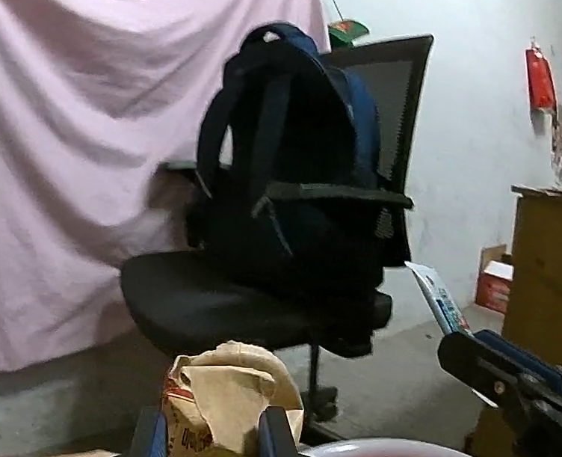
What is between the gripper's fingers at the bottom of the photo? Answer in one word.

Bag

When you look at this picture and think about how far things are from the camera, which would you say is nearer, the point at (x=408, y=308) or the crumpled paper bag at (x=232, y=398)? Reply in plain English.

When the point at (x=408, y=308) and the crumpled paper bag at (x=232, y=398) are compared by distance to the camera, the closer is the crumpled paper bag at (x=232, y=398).

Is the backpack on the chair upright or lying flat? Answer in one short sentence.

The backpack is upright.

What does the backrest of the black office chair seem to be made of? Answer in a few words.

Black mesh in a frame

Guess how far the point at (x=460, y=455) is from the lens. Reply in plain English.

From the viewpoint of this photo, the point at (x=460, y=455) is 38.2 centimeters away.

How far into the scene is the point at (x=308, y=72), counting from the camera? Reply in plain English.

The distance from the camera to the point at (x=308, y=72) is 68.1 centimeters.

